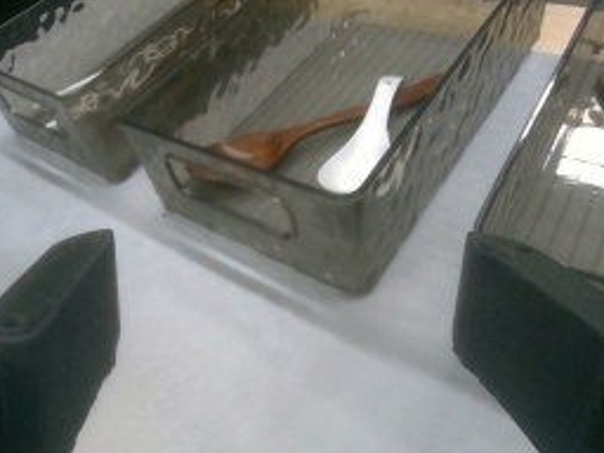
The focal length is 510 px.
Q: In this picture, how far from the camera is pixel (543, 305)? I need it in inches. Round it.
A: About 3 in from the camera.
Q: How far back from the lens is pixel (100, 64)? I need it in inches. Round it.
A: 18 in from the camera.
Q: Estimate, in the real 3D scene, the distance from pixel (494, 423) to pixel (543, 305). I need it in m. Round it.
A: They're about 0.16 m apart.
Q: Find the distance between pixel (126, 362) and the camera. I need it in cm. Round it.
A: Roughly 26 cm from the viewpoint.
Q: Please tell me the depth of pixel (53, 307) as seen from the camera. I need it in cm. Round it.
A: It's 6 cm away.
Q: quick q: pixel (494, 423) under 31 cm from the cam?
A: yes
